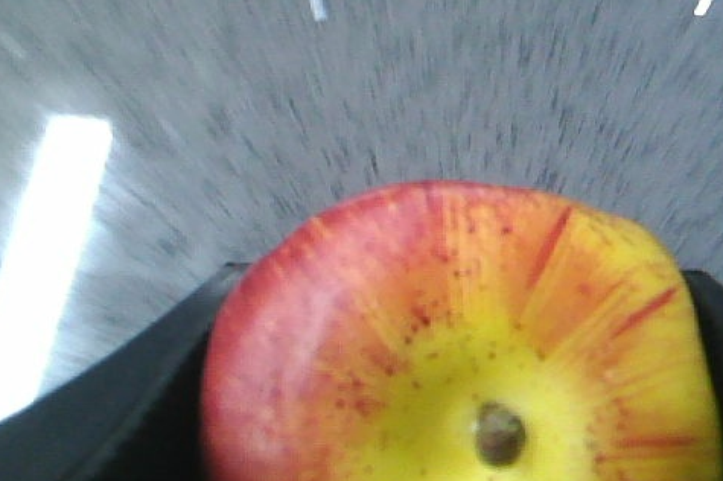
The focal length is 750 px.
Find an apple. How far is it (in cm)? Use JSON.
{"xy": [452, 349], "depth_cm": 8.4}
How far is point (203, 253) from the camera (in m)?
0.224
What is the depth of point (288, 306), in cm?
8.5
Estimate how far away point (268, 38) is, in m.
0.248
